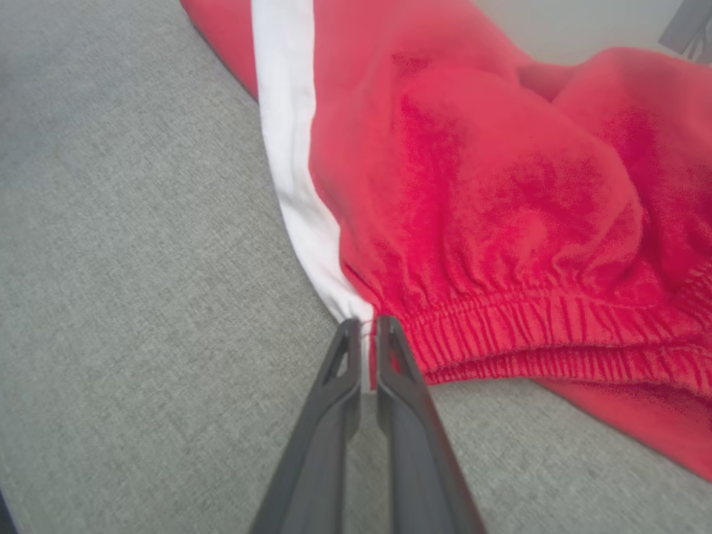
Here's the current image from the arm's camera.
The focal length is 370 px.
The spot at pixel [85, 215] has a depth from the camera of 15.7 cm.
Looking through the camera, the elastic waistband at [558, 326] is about 10.1 cm away.
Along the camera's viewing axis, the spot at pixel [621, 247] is 10.6 cm out.
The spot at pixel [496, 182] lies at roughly 10.5 cm from the camera.
